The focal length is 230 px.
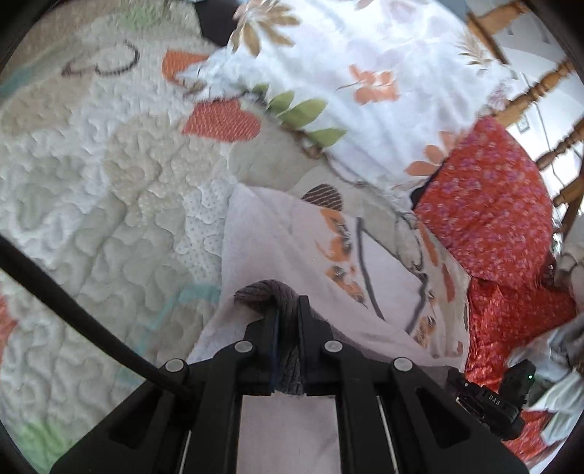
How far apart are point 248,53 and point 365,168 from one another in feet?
0.76

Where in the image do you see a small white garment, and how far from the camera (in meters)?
(292,255), 0.186 meters

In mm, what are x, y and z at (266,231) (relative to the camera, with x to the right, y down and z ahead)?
(-18, -10, 182)

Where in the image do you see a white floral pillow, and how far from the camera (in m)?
(347, 73), 0.213 m

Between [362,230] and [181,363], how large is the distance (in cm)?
25.9

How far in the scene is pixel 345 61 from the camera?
0.21 m

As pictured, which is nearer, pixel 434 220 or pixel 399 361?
pixel 399 361

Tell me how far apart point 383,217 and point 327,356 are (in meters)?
0.30

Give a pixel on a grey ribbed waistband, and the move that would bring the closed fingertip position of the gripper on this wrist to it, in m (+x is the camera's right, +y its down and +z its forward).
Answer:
(263,289), offset (-0.015, -0.008, -0.002)

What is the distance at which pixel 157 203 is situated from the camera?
0.15 meters

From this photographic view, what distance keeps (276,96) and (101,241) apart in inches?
9.83

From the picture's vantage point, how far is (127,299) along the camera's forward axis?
117 mm

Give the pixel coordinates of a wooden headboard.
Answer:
[540,84]

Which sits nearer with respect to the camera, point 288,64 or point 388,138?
point 288,64

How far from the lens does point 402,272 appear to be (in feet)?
0.96

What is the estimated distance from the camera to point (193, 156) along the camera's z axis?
0.595ft

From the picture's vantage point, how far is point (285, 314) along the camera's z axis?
4.51 inches

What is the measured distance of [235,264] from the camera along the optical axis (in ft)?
0.52

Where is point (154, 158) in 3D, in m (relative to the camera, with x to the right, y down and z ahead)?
(-0.114, -0.072, 0.156)

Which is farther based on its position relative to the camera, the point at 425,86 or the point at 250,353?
the point at 425,86

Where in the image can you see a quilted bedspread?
[91,182]

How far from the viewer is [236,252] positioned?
0.17 meters
